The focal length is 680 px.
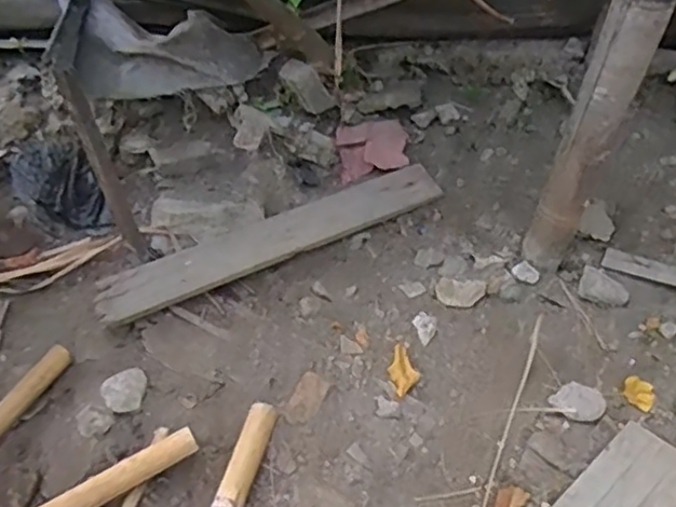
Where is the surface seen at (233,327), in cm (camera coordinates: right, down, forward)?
(-16.2, 11.5, 105.5)

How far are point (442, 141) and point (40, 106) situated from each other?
2.537 feet

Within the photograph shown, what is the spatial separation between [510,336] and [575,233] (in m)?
0.197

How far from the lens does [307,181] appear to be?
1230 millimetres

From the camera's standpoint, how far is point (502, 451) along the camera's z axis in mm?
898

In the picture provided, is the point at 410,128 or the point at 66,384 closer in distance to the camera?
the point at 66,384

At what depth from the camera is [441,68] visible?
133.3cm

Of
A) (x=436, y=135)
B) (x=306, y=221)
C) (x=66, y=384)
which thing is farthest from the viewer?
(x=436, y=135)

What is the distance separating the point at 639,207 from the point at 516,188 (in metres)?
0.202

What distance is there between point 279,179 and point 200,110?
21.5 cm

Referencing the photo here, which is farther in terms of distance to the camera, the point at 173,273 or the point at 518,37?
the point at 518,37

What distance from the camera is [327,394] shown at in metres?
0.962

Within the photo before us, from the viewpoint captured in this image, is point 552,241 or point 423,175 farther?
point 423,175

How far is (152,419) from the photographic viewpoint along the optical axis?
960mm

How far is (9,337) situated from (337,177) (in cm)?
60.7

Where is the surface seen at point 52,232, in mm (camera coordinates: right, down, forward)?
(-505, -37, 1203)

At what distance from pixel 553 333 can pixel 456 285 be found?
0.532 feet

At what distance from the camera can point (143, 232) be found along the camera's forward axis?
44.45 inches

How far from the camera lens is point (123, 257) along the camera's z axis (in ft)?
3.745

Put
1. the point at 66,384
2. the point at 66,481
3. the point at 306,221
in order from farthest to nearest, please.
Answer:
the point at 306,221 → the point at 66,384 → the point at 66,481

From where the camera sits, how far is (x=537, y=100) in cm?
127.2

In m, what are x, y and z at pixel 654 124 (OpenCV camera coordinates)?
(0.577, -0.235, 1.238)

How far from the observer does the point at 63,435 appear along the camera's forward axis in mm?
942
